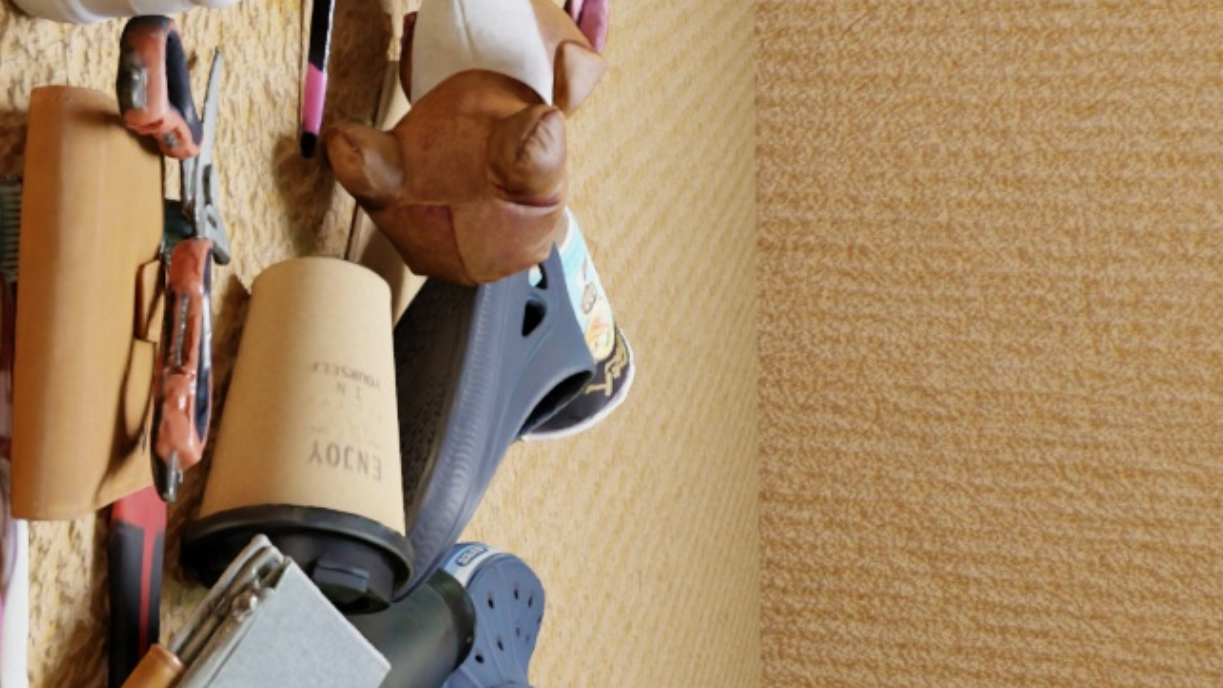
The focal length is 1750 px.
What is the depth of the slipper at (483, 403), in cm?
84.6
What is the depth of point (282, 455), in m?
0.669
